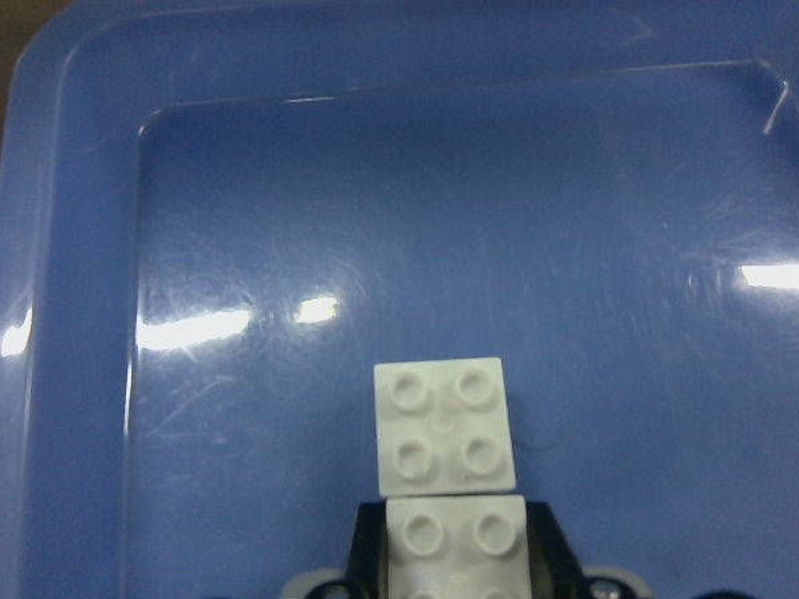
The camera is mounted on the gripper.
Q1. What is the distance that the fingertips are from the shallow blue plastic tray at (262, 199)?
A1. Looks like 11.5 centimeters.

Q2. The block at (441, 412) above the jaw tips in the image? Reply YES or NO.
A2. YES.

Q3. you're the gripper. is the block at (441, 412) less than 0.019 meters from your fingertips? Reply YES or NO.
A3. NO.

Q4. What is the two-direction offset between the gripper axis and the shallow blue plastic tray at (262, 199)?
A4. The gripper should go 5.7 centimeters to the left and 9.1 centimeters up.

